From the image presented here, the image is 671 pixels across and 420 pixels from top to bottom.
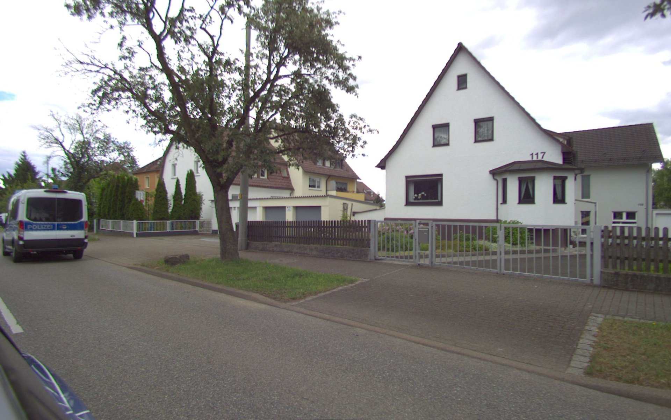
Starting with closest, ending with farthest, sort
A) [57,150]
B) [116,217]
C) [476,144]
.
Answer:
[476,144]
[57,150]
[116,217]

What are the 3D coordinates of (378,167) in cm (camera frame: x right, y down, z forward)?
(275, -233, 2000)

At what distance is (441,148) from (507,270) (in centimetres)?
1048

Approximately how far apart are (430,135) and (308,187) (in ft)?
66.6

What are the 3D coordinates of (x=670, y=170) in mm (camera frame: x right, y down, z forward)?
(38492, -4172, 39474)

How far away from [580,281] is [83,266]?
44.9 ft

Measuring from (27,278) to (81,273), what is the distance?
4.02 feet

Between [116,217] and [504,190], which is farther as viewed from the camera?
[116,217]

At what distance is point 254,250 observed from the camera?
14005 mm

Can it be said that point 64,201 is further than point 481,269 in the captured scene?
Yes

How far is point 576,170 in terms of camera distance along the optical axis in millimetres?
15160

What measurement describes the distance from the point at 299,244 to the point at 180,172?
23014mm

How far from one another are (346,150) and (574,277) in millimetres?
6561

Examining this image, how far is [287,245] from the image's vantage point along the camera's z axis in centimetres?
1334

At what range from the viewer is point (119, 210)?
25626 millimetres

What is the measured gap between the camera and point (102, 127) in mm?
22011

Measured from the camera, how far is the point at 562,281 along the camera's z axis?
23.8ft

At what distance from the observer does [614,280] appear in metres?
6.48

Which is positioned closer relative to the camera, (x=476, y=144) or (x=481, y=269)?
(x=481, y=269)

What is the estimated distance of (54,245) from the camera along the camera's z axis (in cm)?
1136

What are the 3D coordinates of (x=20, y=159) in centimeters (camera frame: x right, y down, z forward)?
(-6812, -1062, 7676)

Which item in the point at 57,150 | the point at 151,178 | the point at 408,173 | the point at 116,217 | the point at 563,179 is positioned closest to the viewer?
the point at 563,179

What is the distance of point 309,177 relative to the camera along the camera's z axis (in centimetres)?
3758
